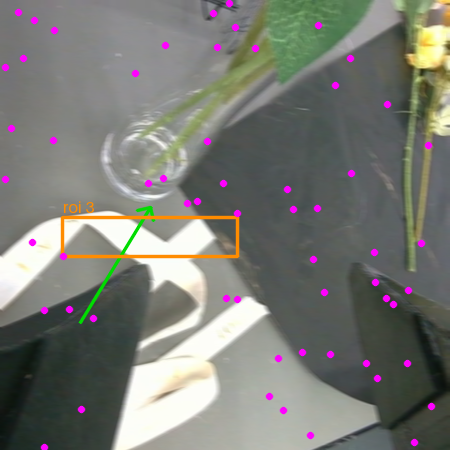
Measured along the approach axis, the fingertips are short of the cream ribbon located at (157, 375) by 1.2 cm.
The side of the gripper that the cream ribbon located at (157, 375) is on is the left.
